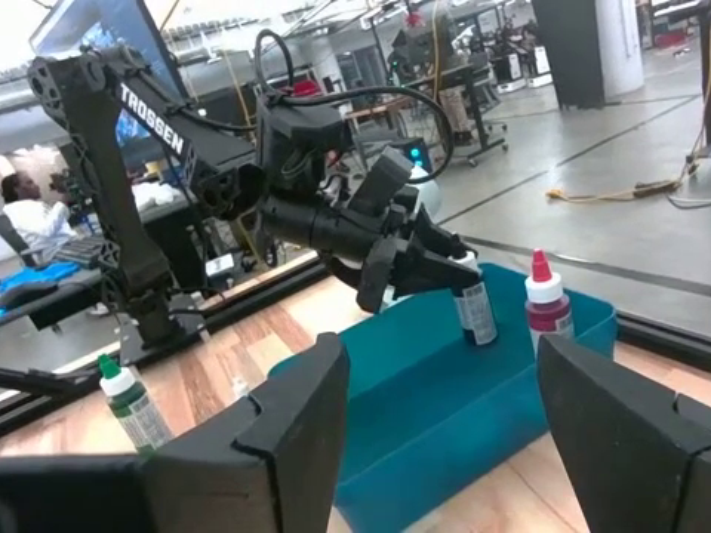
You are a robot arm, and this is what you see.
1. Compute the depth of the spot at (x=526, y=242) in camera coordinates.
115.7 inches
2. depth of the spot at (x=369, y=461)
15.5 inches
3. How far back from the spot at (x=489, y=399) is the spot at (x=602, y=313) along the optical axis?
2.0 inches
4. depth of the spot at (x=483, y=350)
18.9 inches
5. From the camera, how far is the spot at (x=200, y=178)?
18.4 inches
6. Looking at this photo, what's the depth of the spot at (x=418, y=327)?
19.4 inches
